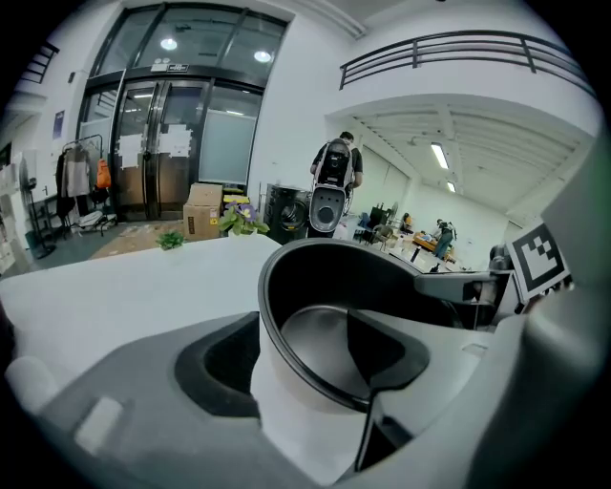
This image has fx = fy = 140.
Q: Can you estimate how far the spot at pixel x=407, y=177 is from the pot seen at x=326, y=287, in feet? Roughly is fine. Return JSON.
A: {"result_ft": 21}
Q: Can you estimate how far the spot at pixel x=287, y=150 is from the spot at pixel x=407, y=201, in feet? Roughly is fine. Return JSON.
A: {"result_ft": 18}
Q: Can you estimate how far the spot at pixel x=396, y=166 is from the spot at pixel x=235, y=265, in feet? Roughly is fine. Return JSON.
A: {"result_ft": 18}
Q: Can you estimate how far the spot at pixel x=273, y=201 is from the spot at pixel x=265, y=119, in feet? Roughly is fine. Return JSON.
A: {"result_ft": 5}
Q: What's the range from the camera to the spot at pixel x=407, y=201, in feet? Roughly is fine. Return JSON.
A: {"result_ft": 17}
